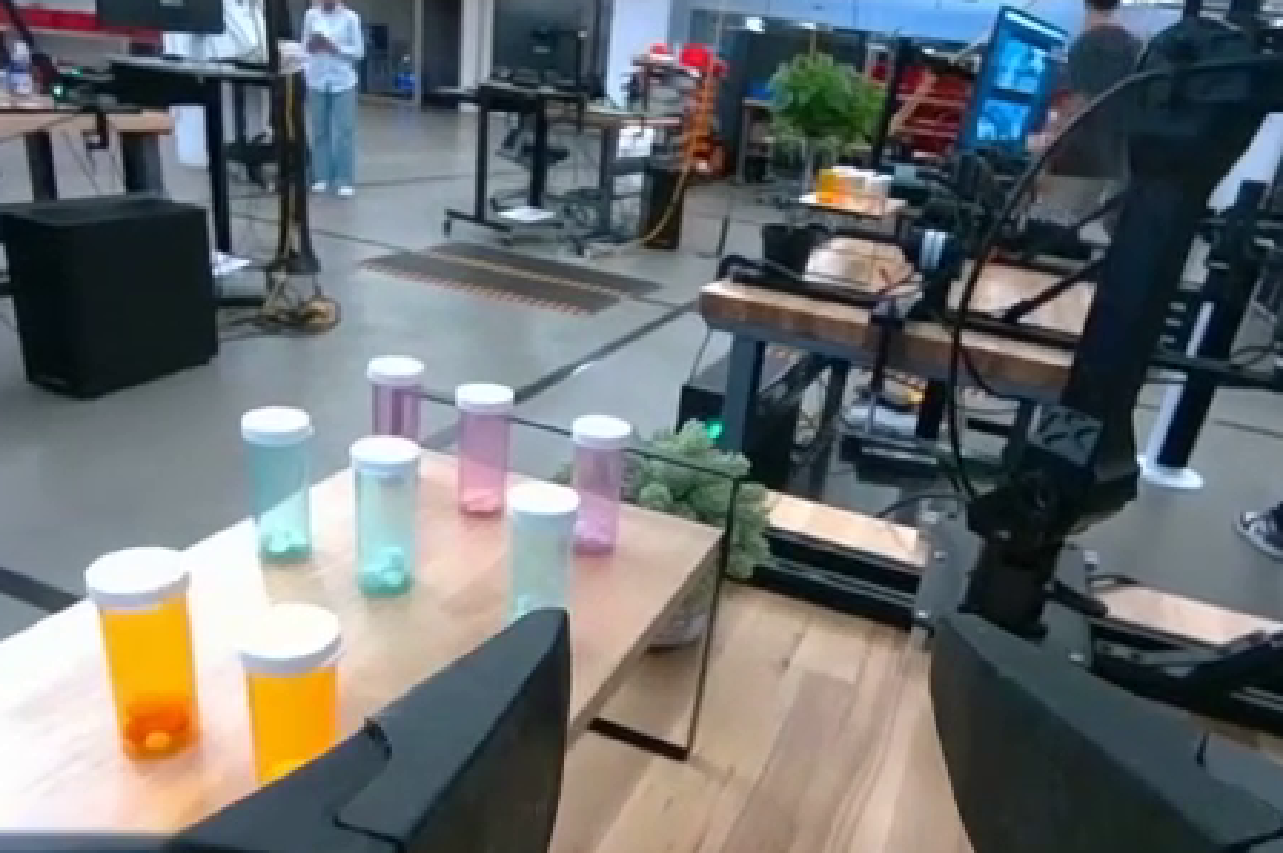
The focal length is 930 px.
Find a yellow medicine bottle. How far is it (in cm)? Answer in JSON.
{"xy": [136, 576], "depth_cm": 26.6}
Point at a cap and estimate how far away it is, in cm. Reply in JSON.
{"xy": [273, 427], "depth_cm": 37.9}
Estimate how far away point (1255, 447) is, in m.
3.820
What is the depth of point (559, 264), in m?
5.288
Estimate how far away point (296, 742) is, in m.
0.259
